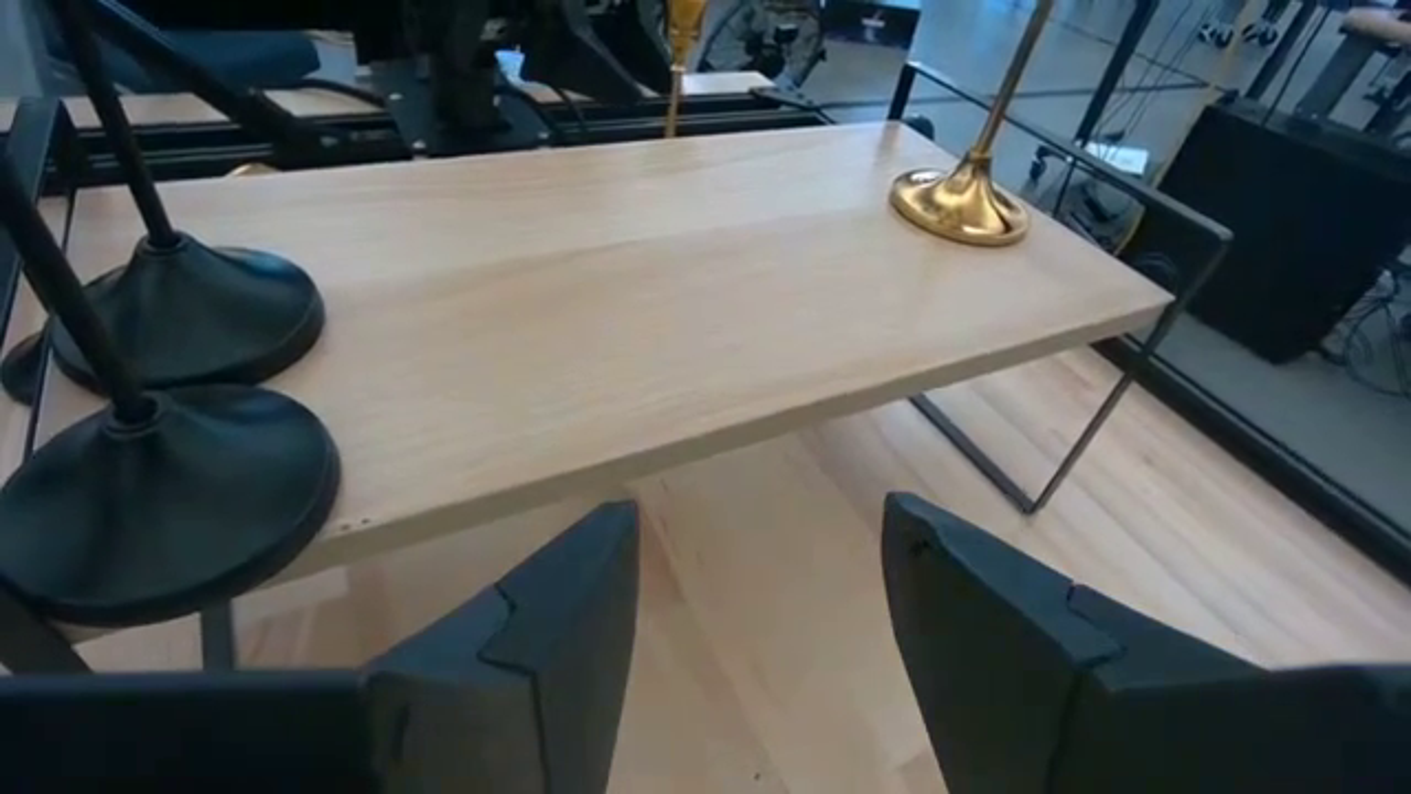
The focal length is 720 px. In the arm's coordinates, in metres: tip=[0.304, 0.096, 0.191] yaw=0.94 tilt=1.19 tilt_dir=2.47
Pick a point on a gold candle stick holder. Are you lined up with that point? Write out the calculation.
Gold candle stick holder: at (684, 36)
Going straight down, the gripper lands at: (716, 715)
Error right in the picture ≈ -0.016 m
Error up in the picture ≈ 0.400 m
Picture right, in the arm's axes = (cos(yaw), sin(yaw)) = (cos(0.94), sin(0.94)) = (0.590, 0.808)
Picture up, in the arm's axes = (-sin(yaw), cos(yaw)) = (-0.808, 0.590)
Move = error right × picture right + error up × picture up = -0.016 × (0.590, 0.808) + 0.400 × (-0.808, 0.590) = (-0.333, 0.223) m
New position = tip + move = (0.304, 0.096) + (-0.333, 0.223) = (-0.029, 0.319) m
Length of the move = √((-0.333)² + 0.223²) = 0.401 m
Lined up (within 0.02 m)? 0.401 ≥ 0.02, so no
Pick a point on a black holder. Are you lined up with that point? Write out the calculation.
Black holder: at (168, 499)
Going straight down, the gripper lands at: (716, 715)
Error right in the picture ≈ -0.122 m
Error up in the picture ≈ 0.032 m
Picture right, in the arm's axes = (cos(yaw), sin(yaw)) = (cos(0.94), sin(0.94)) = (0.590, 0.808)
Picture up, in the arm's axes = (-sin(yaw), cos(yaw)) = (-0.808, 0.590)
Move = error right × picture right + error up × picture up = -0.122 × (0.590, 0.808) + 0.032 × (-0.808, 0.590) = (-0.098, -0.080) m
New position = tip + move = (0.304, 0.096) + (-0.098, -0.080) = (0.206, 0.016) m
Length of the move = √((-0.098)² + (-0.080)²) = 0.127 m
Lined up (within 0.02 m)? 0.127 ≥ 0.02, so no
